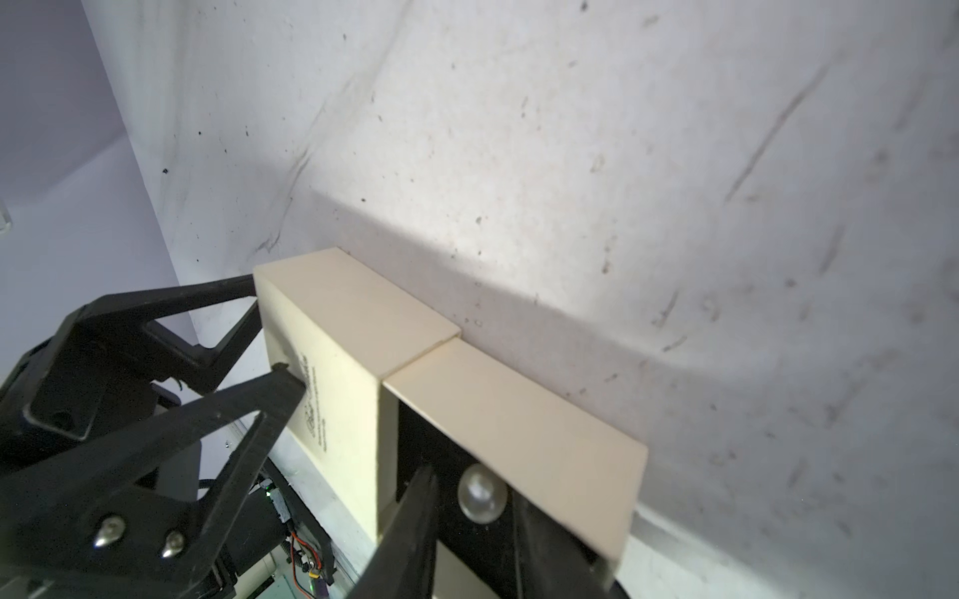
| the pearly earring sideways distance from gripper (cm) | 0.2 to the right |
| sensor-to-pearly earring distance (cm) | 8.7 |
